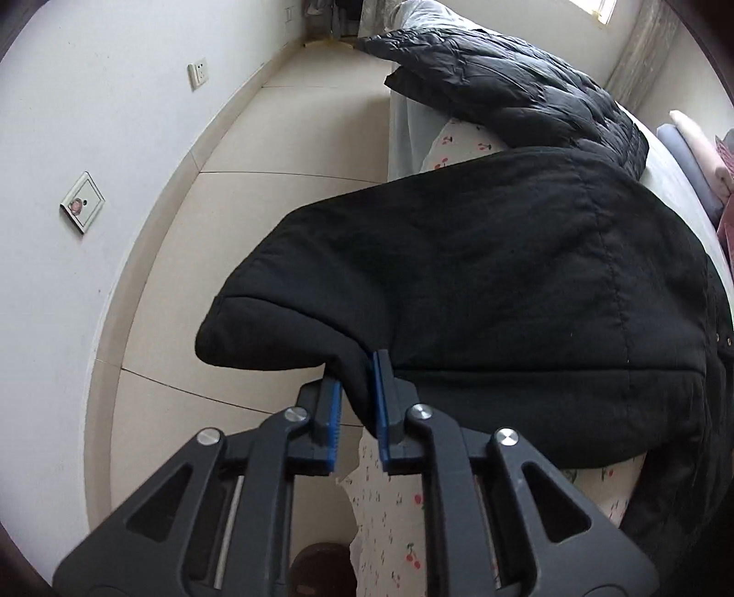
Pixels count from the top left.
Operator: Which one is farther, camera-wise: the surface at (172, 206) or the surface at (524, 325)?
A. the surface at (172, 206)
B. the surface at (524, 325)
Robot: A.
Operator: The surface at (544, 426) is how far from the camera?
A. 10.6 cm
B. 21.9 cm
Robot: A.
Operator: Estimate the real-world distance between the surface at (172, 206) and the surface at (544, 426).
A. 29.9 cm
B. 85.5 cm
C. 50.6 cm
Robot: B.
